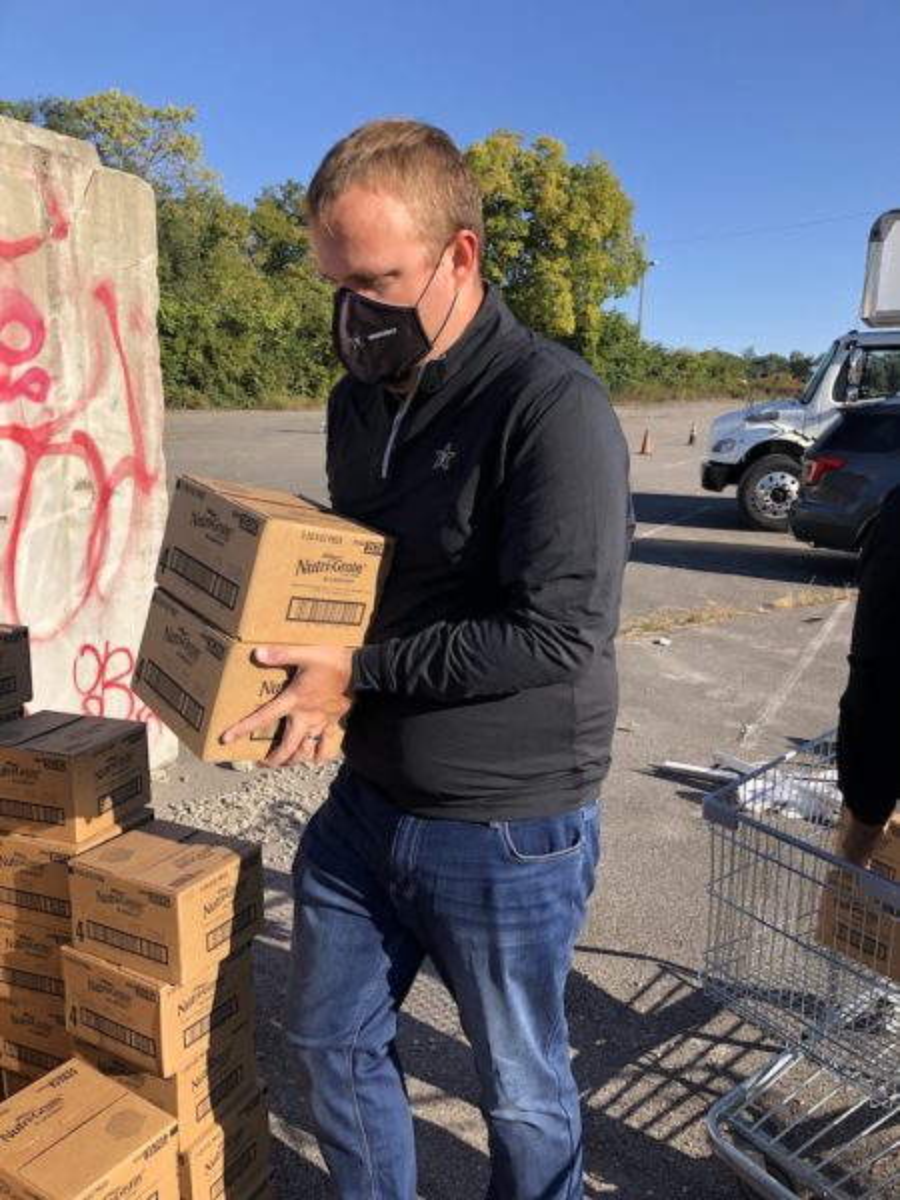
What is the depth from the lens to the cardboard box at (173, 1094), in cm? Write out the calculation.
Edges: (73, 1048), (255, 1035)
Actual span across the line of sight ≈ 39.5 cm
Apparent span = √((255 - 73)² + (1048 - 1035)²) = 182 px
Focal length ≈ 1000 px
Distance from the camera = focal length · actual span / apparent span = 1000 · 39.5 / 182 = 217.0 cm
